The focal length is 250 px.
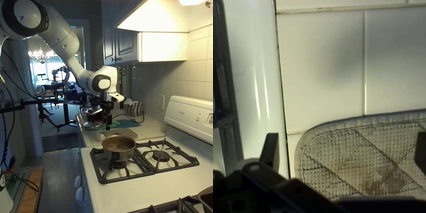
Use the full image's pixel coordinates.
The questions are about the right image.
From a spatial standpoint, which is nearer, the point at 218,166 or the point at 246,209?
the point at 246,209

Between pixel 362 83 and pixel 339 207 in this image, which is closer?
pixel 339 207

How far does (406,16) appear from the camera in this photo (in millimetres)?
249

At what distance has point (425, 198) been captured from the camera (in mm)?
293

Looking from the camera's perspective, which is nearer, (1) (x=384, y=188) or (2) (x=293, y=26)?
(2) (x=293, y=26)

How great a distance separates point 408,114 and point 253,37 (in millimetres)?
171

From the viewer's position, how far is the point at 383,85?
0.858 feet

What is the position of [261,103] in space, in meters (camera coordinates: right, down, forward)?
(-0.057, -0.002, 0.245)

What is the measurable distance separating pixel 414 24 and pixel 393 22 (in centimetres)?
2.1

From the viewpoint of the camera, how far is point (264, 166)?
0.374 feet

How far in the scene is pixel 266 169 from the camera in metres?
0.112

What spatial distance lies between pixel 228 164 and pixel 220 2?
15.5 centimetres

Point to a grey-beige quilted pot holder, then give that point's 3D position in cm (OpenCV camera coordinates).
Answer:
(365, 157), at (4.8, 5.3, 27.0)

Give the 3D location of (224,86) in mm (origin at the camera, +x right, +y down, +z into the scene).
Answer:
(-89, -19, 232)

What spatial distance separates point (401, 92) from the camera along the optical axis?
267mm

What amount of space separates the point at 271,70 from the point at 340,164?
4.74 inches

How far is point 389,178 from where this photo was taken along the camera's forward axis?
27.9cm

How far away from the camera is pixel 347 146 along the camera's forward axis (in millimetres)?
263
